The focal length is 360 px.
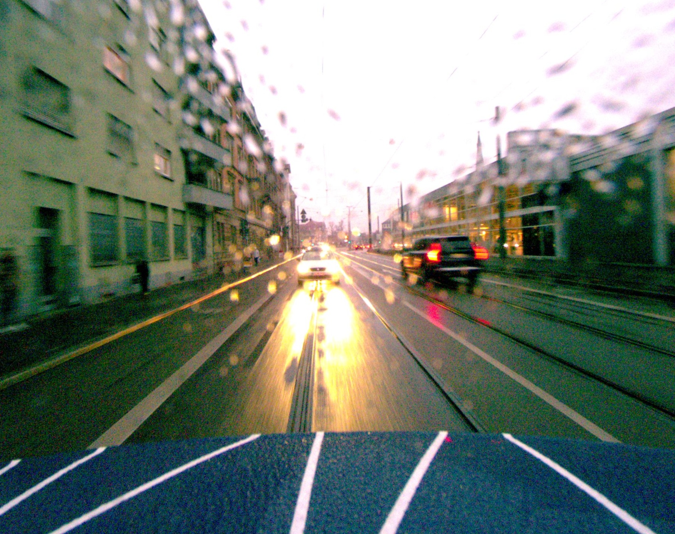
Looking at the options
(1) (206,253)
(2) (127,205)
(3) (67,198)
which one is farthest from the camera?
(1) (206,253)

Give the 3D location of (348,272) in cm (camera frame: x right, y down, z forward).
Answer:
(51, 29, 2145)

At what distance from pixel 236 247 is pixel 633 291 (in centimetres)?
2464

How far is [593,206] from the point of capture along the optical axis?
59.1 feet

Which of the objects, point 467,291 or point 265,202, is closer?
point 467,291

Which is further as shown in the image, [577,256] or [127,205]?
[577,256]

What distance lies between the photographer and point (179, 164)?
57.6 ft

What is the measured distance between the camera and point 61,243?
31.4ft

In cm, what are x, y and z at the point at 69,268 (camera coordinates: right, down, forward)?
(-747, 4, 972)

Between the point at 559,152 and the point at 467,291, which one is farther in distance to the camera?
the point at 559,152

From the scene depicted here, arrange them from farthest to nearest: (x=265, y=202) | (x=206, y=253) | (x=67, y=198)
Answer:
1. (x=265, y=202)
2. (x=206, y=253)
3. (x=67, y=198)

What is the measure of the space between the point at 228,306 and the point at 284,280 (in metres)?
7.49

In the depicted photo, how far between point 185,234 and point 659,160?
20675 millimetres

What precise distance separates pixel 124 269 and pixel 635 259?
20.2 m

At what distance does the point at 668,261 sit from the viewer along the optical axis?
14.4 m

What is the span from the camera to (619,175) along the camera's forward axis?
1632cm

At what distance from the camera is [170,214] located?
16.4 metres

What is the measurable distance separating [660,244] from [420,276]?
9590 mm

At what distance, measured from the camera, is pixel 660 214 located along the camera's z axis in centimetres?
1443

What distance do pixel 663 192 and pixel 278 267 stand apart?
23.3m

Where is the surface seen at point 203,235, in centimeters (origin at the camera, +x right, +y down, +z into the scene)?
(-817, -191, 2146)

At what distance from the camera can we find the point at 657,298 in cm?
896

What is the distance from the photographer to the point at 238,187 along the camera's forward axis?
1193 inches
